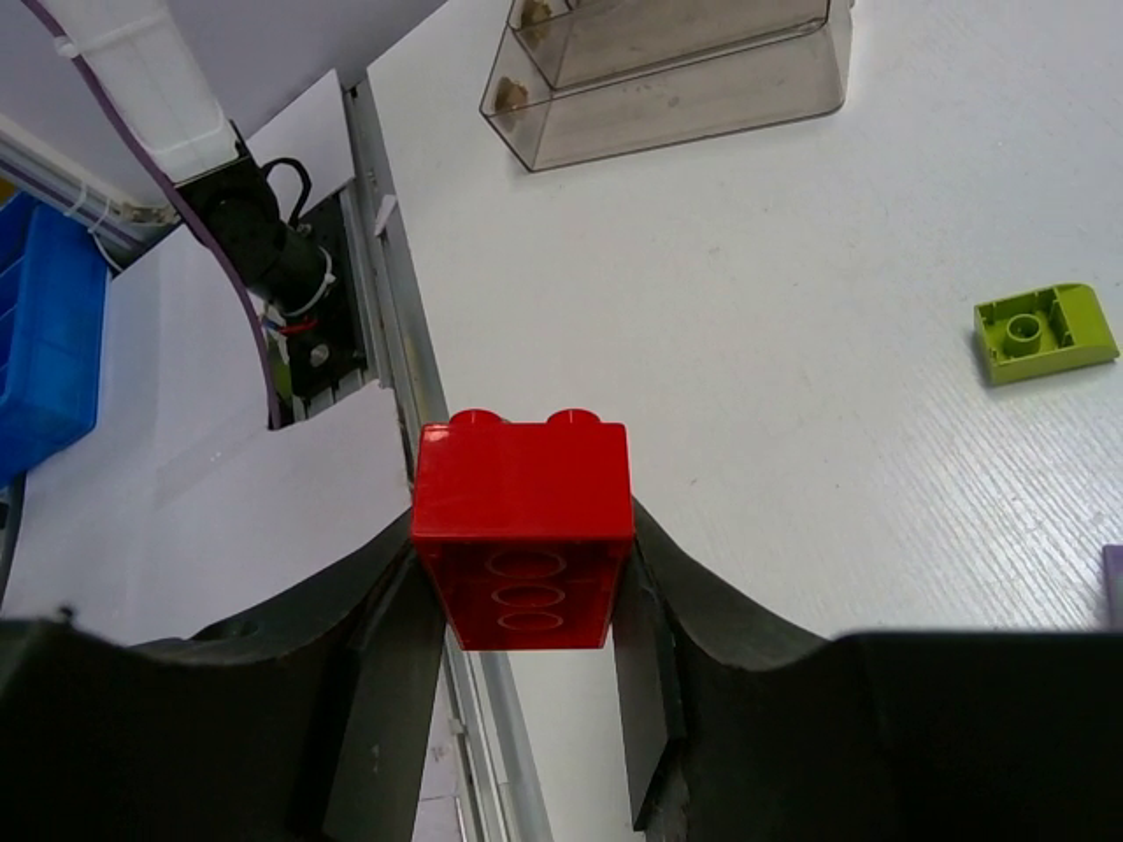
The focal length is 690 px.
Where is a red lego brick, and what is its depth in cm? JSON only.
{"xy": [523, 527], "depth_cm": 9.8}
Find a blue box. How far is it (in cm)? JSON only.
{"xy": [53, 267], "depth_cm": 75.4}
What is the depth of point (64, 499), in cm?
69.3
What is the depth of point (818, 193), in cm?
39.2
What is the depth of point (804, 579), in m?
0.320
